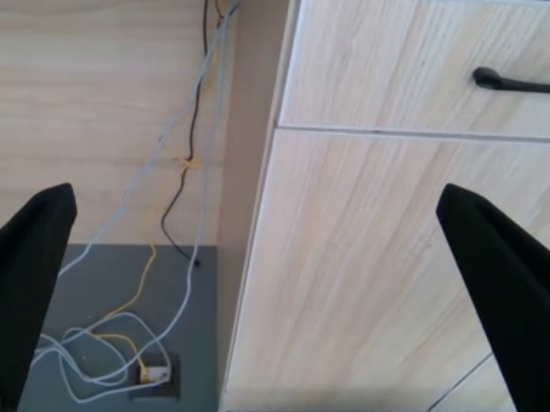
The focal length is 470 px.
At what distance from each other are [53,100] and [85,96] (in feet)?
0.227

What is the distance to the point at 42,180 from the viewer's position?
1.143 m

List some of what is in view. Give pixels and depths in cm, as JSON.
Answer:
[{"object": "floor", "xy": [119, 352], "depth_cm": 113.3}, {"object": "drawer", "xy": [484, 66], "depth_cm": 41.5}]

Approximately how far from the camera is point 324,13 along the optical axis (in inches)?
14.53

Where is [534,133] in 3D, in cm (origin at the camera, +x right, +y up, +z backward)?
(23.6, 6.5, -47.3)

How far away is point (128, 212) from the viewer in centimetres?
124.5

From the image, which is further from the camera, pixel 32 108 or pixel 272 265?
pixel 32 108

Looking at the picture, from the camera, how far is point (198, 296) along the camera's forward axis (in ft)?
4.131

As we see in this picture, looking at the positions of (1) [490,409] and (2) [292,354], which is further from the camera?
(1) [490,409]

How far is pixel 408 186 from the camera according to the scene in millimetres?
513

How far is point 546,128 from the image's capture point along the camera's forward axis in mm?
469

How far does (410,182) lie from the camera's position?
507 millimetres

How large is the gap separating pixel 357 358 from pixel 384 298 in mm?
193

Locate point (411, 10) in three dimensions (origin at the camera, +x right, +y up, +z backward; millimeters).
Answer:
(100, 143, -374)

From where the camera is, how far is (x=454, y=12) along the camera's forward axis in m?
0.378

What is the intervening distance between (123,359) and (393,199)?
860 mm

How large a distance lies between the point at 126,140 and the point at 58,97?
0.171m
